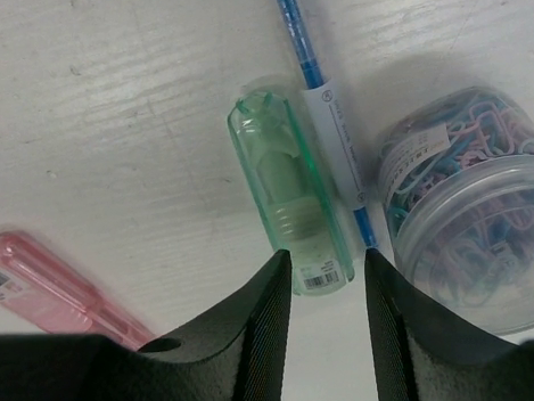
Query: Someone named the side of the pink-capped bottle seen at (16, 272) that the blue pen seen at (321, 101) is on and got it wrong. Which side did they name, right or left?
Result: left
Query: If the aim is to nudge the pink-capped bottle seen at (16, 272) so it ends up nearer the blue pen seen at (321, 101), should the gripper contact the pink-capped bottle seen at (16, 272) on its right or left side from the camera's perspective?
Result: left
